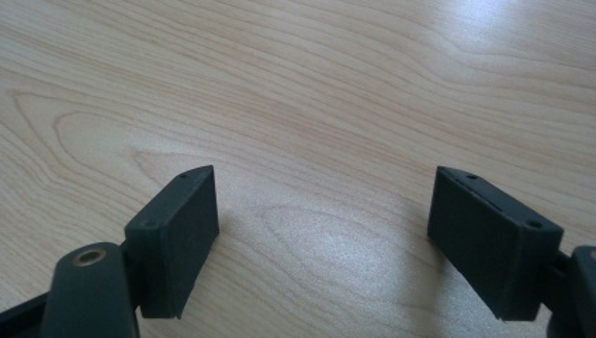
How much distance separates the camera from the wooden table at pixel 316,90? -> 14 cm
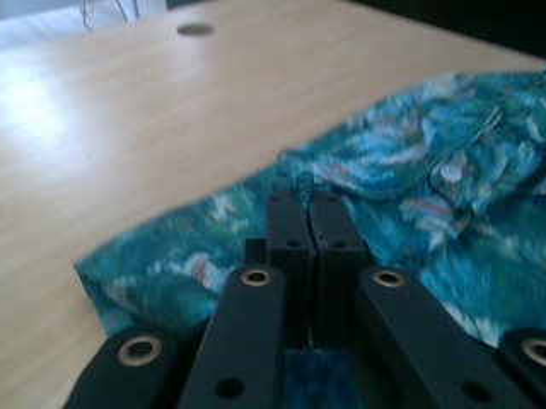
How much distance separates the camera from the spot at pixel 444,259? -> 20 cm
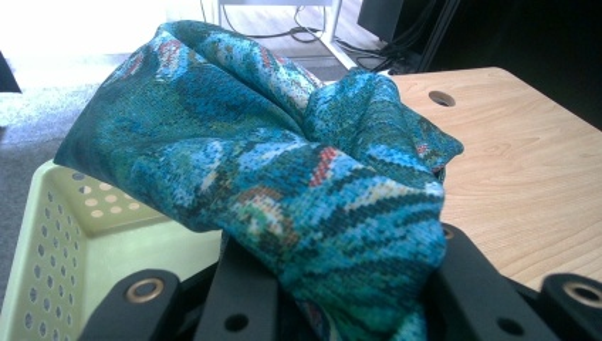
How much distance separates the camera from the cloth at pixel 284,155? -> 7 cm
